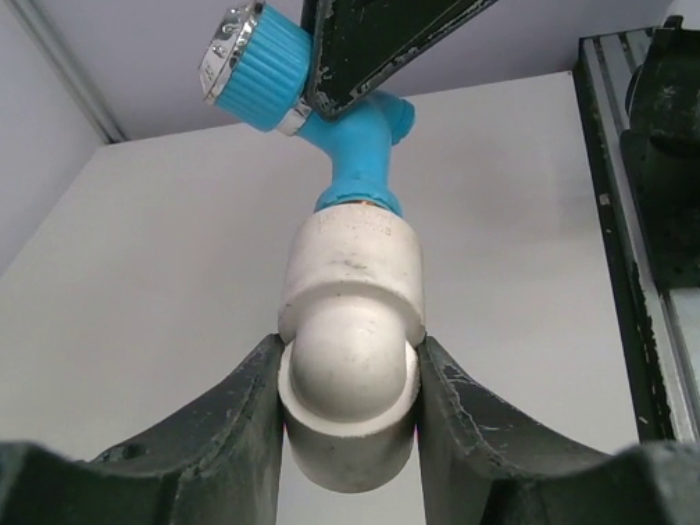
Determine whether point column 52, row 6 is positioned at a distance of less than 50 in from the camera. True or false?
True
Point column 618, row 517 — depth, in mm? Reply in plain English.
Along the camera's viewing axis, point column 618, row 517 is 39 mm out.
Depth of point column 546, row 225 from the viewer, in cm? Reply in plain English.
The depth of point column 546, row 225 is 49 cm.
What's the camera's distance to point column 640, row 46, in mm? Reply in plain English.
Relative to the camera, point column 640, row 46 sits at a depth of 639 mm.
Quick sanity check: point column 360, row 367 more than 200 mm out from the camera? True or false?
False
